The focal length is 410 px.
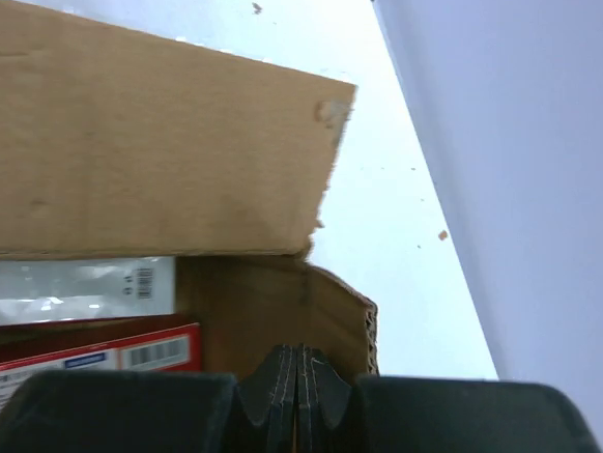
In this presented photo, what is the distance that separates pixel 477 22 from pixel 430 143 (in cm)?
13.1

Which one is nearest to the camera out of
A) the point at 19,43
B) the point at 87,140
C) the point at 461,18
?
the point at 19,43

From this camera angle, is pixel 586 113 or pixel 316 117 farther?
pixel 586 113

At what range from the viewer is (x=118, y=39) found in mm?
117

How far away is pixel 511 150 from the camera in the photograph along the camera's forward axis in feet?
1.407

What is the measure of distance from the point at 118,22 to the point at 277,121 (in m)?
0.200

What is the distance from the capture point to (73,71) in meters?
0.114

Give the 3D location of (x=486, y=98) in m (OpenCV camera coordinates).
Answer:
(0.192, -0.132, 0.421)

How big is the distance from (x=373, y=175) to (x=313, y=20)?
0.160 metres

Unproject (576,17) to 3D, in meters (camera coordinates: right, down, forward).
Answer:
(0.220, -0.167, 0.323)

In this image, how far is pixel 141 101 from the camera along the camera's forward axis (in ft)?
0.416

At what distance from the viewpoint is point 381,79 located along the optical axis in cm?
41.6

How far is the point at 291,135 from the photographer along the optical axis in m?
0.156

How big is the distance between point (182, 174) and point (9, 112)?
53 mm

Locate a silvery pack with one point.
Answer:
[69, 289]

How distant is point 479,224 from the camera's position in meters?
0.515

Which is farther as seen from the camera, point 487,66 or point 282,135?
point 487,66

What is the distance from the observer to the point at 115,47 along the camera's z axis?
4.60 inches
